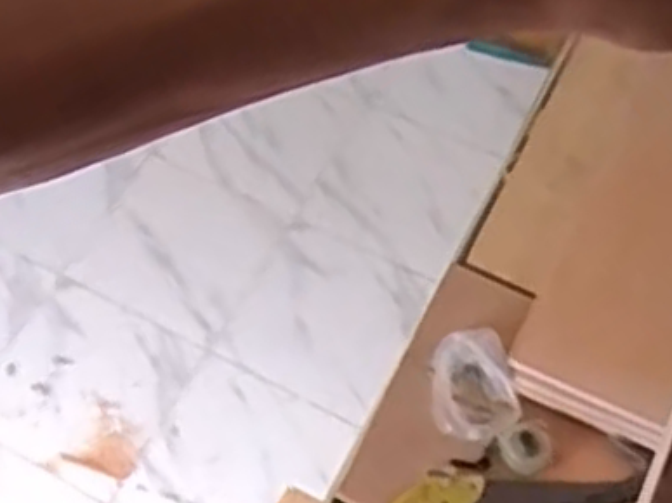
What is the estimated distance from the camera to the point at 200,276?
2.217 meters

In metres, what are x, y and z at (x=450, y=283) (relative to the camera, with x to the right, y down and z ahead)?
(0.152, 0.042, 1.481)

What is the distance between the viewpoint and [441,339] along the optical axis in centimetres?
139.9

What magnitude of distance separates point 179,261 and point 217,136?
0.912ft

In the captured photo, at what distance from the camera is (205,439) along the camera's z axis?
201.6 cm

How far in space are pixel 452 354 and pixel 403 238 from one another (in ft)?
2.783

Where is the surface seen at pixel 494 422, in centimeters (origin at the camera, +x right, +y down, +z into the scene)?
(18.8, 20.4, 134.7)

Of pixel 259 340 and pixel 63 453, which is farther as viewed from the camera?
pixel 259 340

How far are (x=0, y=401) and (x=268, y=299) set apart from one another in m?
0.571

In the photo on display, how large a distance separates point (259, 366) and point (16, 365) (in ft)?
1.588

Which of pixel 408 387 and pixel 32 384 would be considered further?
pixel 32 384

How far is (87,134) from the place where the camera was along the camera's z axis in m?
0.322

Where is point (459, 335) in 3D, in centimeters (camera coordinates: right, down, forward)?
(15.3, 10.4, 139.1)

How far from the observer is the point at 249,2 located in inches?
12.11

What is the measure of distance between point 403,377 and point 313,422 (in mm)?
666

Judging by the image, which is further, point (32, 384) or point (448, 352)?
point (32, 384)

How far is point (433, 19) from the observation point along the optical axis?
307mm

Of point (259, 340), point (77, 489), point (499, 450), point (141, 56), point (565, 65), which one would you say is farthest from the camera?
point (259, 340)

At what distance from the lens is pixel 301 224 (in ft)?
7.283

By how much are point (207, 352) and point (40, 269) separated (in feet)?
1.230

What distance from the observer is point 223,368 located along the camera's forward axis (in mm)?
2102

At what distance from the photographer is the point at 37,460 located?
6.347 feet

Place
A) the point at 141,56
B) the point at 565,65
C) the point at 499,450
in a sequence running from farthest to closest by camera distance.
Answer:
1. the point at 565,65
2. the point at 499,450
3. the point at 141,56
